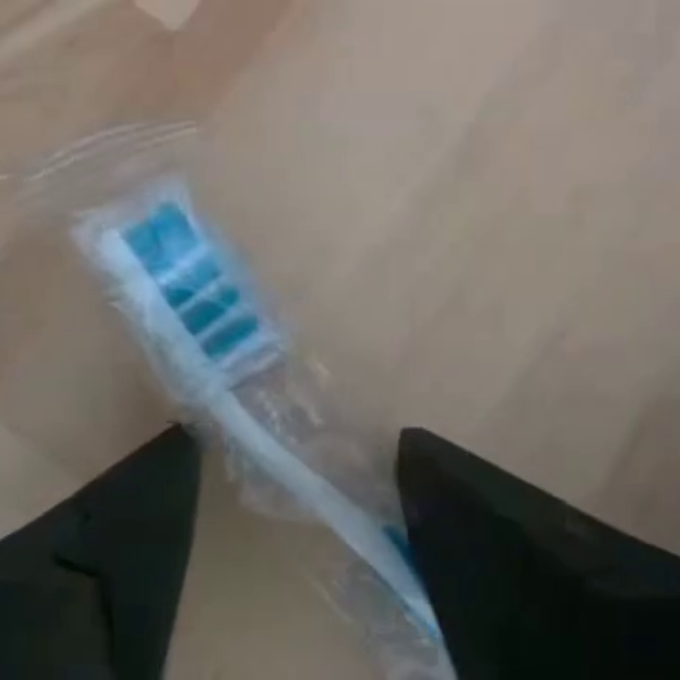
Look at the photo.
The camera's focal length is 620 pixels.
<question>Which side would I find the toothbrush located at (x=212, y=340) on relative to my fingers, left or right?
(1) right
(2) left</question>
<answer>(2) left</answer>
